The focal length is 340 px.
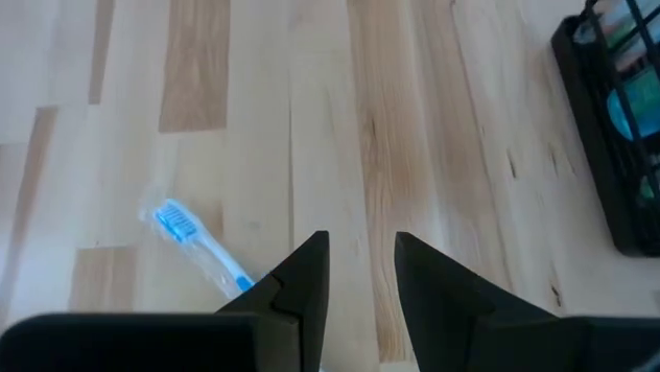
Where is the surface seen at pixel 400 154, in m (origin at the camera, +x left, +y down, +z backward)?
(-0.045, -0.020, -0.215)

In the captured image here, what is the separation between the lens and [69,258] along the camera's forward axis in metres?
0.202

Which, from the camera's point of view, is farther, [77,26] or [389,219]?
[77,26]

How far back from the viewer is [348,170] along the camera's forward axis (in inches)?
8.38

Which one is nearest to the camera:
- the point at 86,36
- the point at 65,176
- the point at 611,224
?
the point at 611,224

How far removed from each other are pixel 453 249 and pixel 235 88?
0.576 feet

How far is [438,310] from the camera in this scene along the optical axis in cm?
7.2

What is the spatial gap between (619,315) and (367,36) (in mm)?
229

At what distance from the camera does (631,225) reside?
0.182 metres

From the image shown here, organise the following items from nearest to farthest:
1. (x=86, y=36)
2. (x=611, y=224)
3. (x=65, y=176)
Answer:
(x=611, y=224) < (x=65, y=176) < (x=86, y=36)

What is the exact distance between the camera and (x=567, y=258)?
193 millimetres

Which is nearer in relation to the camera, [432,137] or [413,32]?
[432,137]

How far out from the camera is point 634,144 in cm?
18.9

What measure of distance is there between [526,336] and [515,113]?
21.1 centimetres

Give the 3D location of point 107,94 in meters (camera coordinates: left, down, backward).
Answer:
(0.155, -0.064, -0.235)

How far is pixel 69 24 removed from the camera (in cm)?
25.3

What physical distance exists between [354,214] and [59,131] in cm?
20.7

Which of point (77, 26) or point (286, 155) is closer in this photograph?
point (286, 155)

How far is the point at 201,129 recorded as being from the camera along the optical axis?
225mm

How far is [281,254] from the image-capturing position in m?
0.199

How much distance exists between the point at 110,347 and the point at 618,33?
10.44 inches

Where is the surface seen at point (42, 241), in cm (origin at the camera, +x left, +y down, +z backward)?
(17.6, 3.4, -20.6)

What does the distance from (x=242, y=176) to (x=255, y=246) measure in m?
0.045
